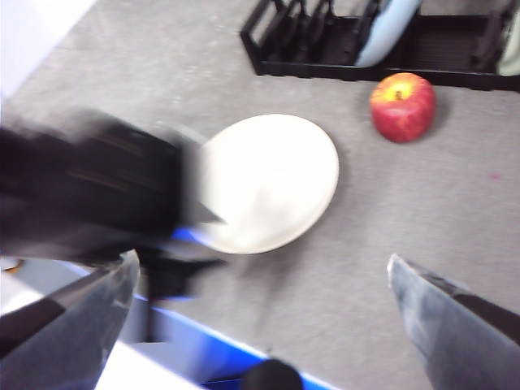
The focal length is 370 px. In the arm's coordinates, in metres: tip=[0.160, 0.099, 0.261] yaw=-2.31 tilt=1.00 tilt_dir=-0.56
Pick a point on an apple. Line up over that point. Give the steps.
Apple: at (403, 97)
Spot straight below the gripper: (339, 376)
Offset right in the image ~ 0.104 m
Offset up in the image ~ 0.256 m
Image right, in the arm's axes = (cos(yaw), sin(yaw)) = (cos(-2.31), sin(-2.31)) = (-0.674, -0.739)
Image up, in the arm's axes = (-sin(yaw), cos(yaw)) = (0.739, -0.674)
Move = offset right * image right + offset up * image up = 0.104 * (-0.674, -0.739) + 0.256 * (0.739, -0.674) = (0.119, -0.249) m
Goal = tip + move = (0.160, 0.099) + (0.119, -0.249) = (0.279, -0.150) m
Length of the move = sqrt(0.119**2 + (-0.249)**2) = 0.276 m
Lined up to begin with (within 0.02 m)? 0.276 >= 0.02, so no
